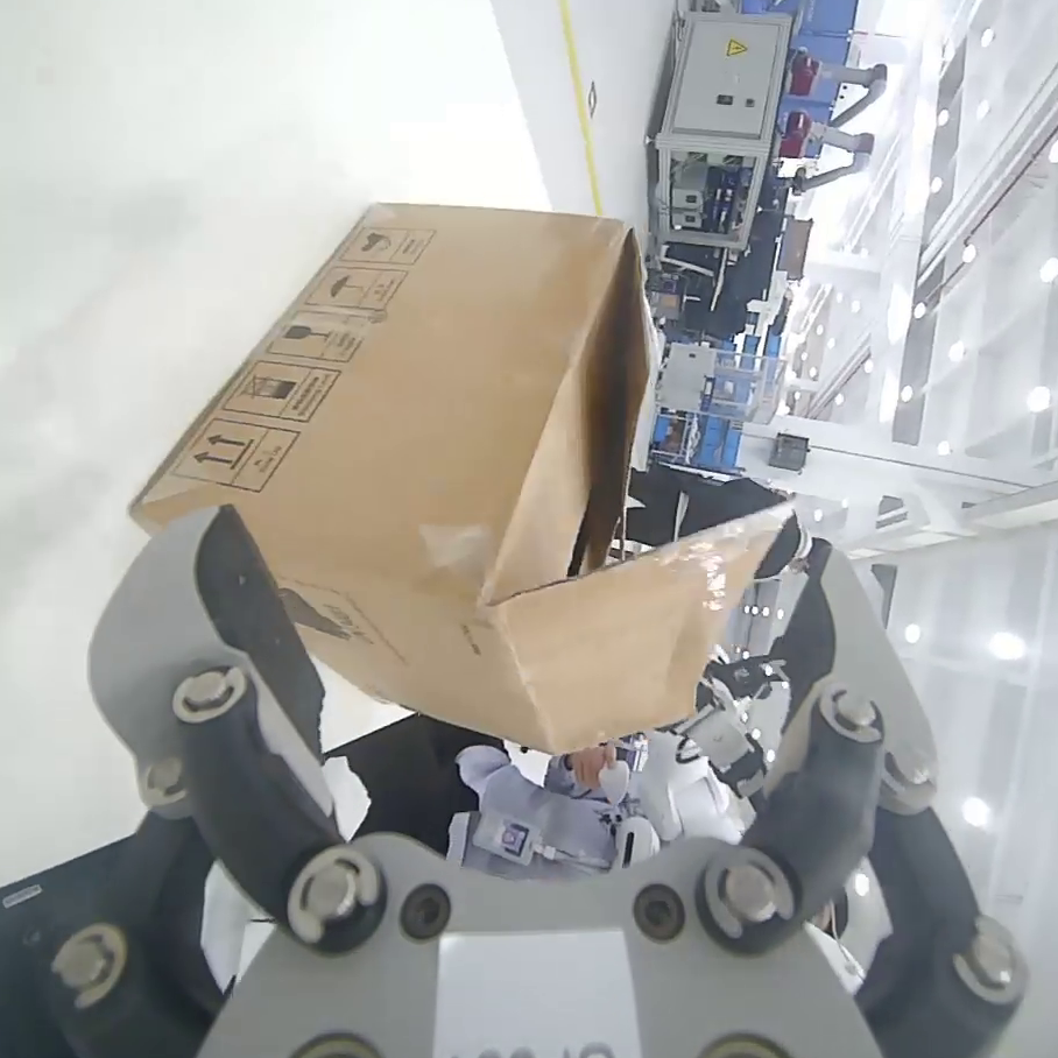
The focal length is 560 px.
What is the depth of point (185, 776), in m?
0.069
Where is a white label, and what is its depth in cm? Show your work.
Location: (535, 1017)
Edge pixels: (435, 1038), (639, 1038)
Size in pixels = 639 - 435 = 204 px
Actual size ≈ 2.0 cm
Depth = focal length * actual size / size in pixels = 560 * 2.0 / 204 = 5.5 cm
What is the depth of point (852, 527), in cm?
766.4
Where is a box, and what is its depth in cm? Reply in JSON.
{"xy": [422, 444], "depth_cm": 23.1}
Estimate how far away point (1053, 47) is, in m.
4.789
